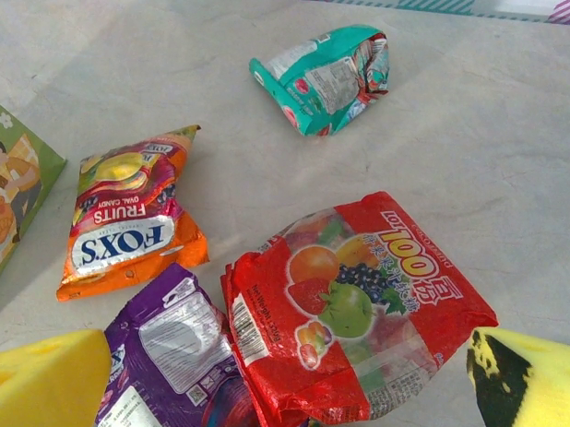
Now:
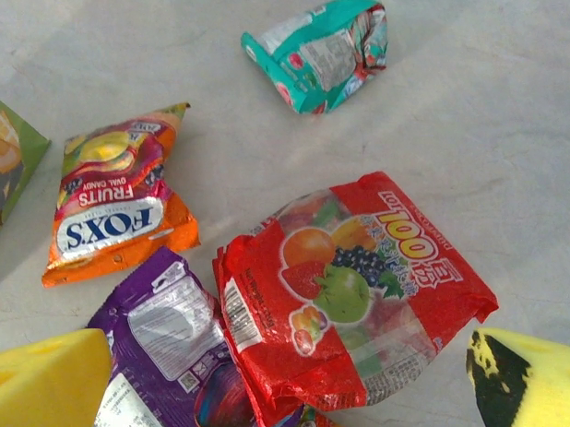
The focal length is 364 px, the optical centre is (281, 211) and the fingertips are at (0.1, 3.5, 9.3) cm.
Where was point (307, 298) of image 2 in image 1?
[312, 313]
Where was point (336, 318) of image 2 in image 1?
[340, 333]
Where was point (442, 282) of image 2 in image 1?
[442, 299]
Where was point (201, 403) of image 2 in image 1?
[209, 416]
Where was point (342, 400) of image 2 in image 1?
[346, 414]
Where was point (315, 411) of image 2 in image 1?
[320, 425]
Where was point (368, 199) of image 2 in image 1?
[371, 218]
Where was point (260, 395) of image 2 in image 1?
[267, 408]
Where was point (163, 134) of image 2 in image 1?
[175, 155]
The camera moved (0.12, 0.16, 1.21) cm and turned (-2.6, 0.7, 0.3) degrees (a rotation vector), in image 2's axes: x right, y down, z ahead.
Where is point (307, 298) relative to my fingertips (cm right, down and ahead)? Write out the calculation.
Match in image 1: (312, 313)
Lens distortion: small
With the camera's turn undone = (312, 313) rotated by (2.6, -0.7, -0.3) degrees = (308, 295)
Parallax in y = 295 − 298 = -3 px, too small to triangulate
Depth ≈ 22.5 cm
Right of the camera = (x − centre x) × depth ÷ focal length = (307 − 281) × 22.5 ÷ 364 = 1.6 cm
Down from the camera = (y − centre y) × depth ÷ focal length = (298 − 211) × 22.5 ÷ 364 = 5.4 cm
From the fingertips = (right, down, depth) − fingertips = (1.6, 5.4, 22.5) − (0.1, 3.5, 9.3) = (1.5, 1.9, 13.2) cm
Would the fingertips close on that exact spot? no
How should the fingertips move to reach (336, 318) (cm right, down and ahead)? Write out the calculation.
Match in image 1: (340, 333)
Lens distortion: small
With the camera's turn undone = (340, 333) rotated by (2.6, -0.7, -0.3) degrees = (335, 314)
Parallax in y = 314 − 318 = -4 px, too small to triangulate
Depth ≈ 21.7 cm
Right of the camera = (x − centre x) × depth ÷ focal length = (336 − 281) × 21.7 ÷ 364 = 3.3 cm
Down from the camera = (y − centre y) × depth ÷ focal length = (318 − 211) × 21.7 ÷ 364 = 6.4 cm
From the fingertips = (right, down, depth) − fingertips = (3.3, 6.4, 21.7) − (0.1, 3.5, 9.3) = (3.2, 2.9, 12.4) cm
Would the fingertips close on that exact spot? no
